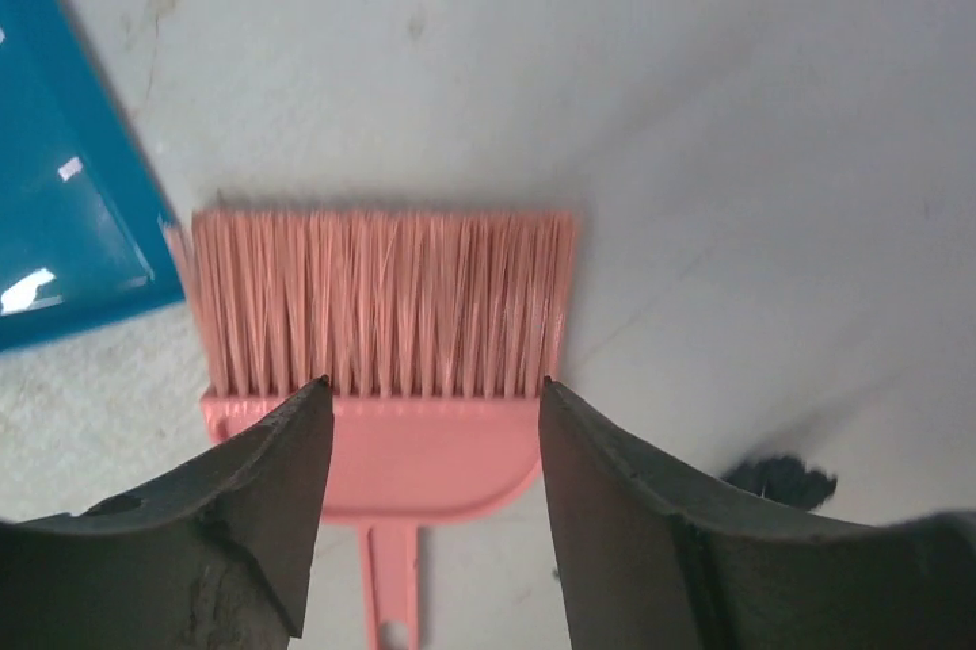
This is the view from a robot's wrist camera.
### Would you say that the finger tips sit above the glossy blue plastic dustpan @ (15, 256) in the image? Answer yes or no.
No

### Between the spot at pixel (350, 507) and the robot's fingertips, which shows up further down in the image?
The spot at pixel (350, 507)

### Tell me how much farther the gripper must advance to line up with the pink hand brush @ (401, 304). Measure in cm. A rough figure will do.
Around 4 cm

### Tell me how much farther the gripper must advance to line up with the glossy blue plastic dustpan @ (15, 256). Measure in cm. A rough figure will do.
Around 5 cm

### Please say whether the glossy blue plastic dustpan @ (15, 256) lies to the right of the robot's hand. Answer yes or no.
No

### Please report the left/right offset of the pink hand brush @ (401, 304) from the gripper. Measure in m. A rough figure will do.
Left by 0.01 m

